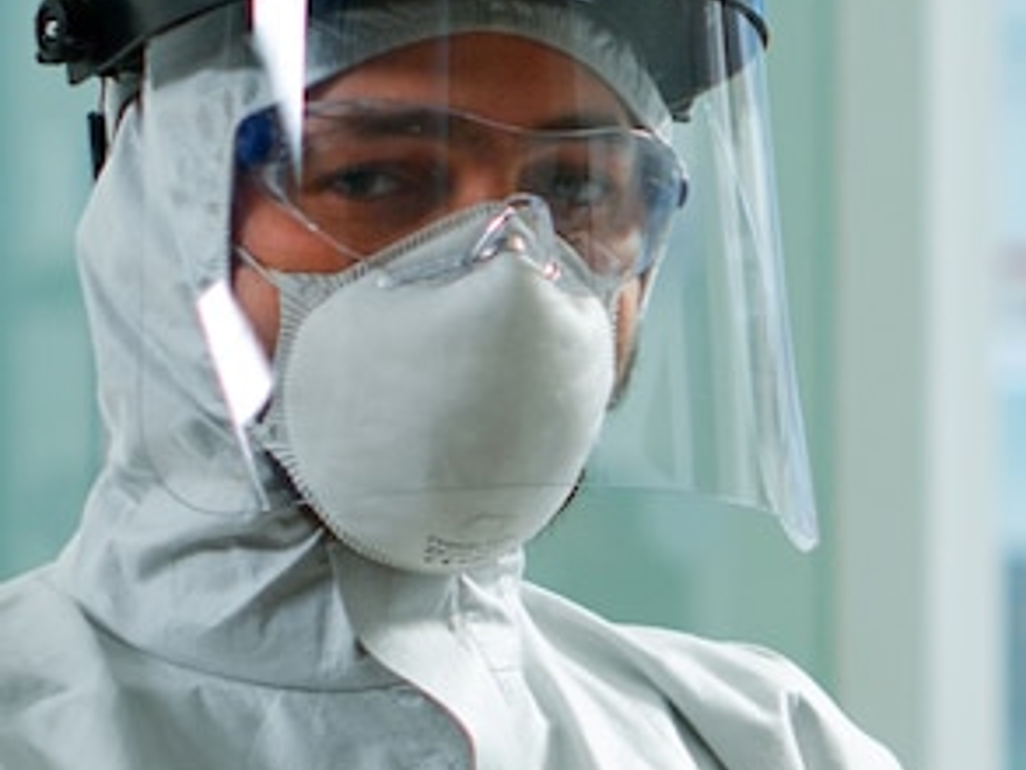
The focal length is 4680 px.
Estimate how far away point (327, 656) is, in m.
1.653
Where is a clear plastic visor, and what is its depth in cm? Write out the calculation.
Pixel: (488, 145)
Edge pixels: (166, 40), (789, 341)
Apparent span = sqrt((789 - 166)^2 + (341 - 40)^2) = 692 px
Real span: about 24.6 cm
Distance = focal length * real span / apparent span = 4680 * 24.6 / 692 = 166.4 cm
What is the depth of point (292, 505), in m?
1.646
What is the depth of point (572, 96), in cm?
168.1
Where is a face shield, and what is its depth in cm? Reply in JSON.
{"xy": [463, 155], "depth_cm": 164.2}
